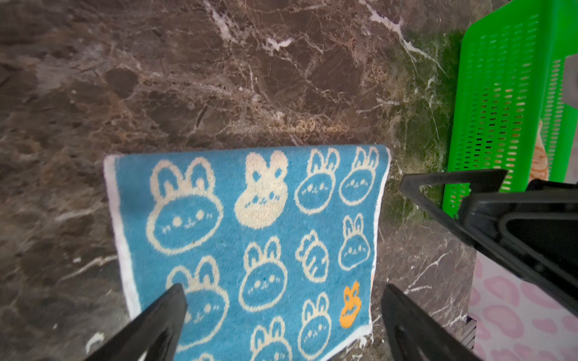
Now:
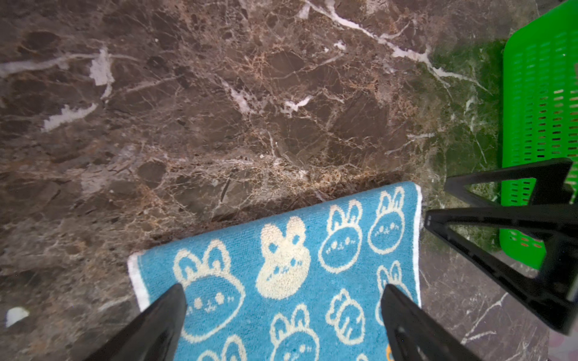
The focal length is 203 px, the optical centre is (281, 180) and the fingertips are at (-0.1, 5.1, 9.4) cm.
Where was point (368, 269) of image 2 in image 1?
[336, 216]
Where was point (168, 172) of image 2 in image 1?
[140, 84]
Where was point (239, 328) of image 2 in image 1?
[214, 250]
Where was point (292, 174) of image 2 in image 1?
[269, 113]
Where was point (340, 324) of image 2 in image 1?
[307, 261]
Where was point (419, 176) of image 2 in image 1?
[383, 139]
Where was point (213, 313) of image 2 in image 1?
[192, 228]
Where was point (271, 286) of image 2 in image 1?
[249, 214]
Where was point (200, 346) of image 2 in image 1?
[175, 259]
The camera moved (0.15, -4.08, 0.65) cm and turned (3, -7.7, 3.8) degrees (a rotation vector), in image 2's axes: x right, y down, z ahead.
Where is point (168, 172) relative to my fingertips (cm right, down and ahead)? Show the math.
Same point in image 1: (140, 84)
Lens distortion: small, but non-square pixels can throw off triangulation
Depth by eye ≈ 14.1 cm
Right of the camera = (x - centre x) × depth / focal length = (168 - 281) × 14.1 / 203 = -7.8 cm
Down from the camera = (y - centre y) × depth / focal length = (172 - 180) × 14.1 / 203 = -0.6 cm
Offset = (right, down, depth) - fingertips = (-7.8, -0.6, 14.1) - (-0.1, 5.1, 9.4) = (-7.7, -5.7, 4.7) cm
Between the fingers? no
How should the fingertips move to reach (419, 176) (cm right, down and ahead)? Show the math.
Same point in image 1: (383, 139)
Lens distortion: small, but non-square pixels can throw off triangulation
Depth by eye ≈ 23.7 cm
Right of the camera = (x - centre x) × depth / focal length = (419 - 281) × 23.7 / 203 = 16.1 cm
Down from the camera = (y - centre y) × depth / focal length = (176 - 180) × 23.7 / 203 = -0.5 cm
Offset = (right, down, depth) - fingertips = (16.1, -0.5, 23.7) - (-0.1, 5.1, 9.4) = (16.2, -5.6, 14.3) cm
Between the fingers? no
